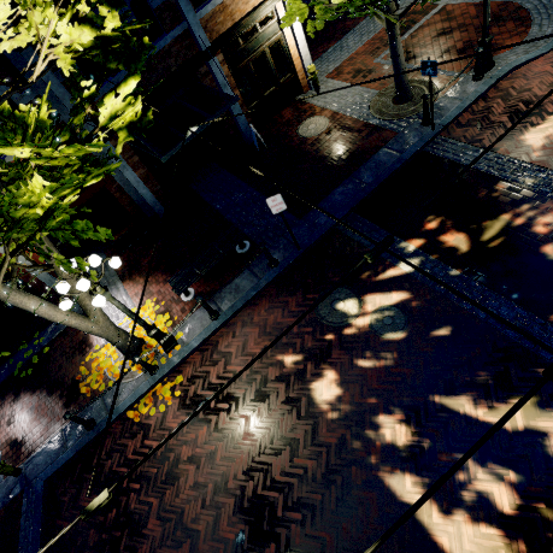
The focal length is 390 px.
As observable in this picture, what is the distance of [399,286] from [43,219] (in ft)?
22.7

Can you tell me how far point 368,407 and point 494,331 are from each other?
2658mm

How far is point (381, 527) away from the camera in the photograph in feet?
21.1

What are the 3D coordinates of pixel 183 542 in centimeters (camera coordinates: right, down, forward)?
(-176, 495, 717)

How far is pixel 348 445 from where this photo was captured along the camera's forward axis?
23.7ft

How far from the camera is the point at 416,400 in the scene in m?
7.27

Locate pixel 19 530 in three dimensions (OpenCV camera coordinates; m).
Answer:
(-5.75, 5.68, 8.18)

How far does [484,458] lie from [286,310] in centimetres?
454

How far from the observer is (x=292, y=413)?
7.84m

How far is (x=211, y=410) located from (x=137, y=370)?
2400mm

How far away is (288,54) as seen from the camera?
12711mm

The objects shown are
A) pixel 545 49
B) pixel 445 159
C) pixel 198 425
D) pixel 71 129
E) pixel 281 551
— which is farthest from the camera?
pixel 545 49

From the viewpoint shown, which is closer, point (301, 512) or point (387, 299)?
point (301, 512)

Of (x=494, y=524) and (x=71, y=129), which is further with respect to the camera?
(x=494, y=524)

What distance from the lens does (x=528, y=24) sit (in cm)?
1182

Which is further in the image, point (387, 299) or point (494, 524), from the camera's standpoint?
point (387, 299)

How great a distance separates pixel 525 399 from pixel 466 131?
32.2ft

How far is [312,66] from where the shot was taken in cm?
1278

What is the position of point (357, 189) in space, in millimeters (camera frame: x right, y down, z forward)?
(2054, -2285, 10367)

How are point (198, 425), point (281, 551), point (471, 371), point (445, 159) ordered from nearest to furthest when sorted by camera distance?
point (281, 551), point (471, 371), point (198, 425), point (445, 159)

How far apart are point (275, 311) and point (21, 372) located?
8.15m

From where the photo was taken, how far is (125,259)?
40.1ft

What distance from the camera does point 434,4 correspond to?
14.0 m
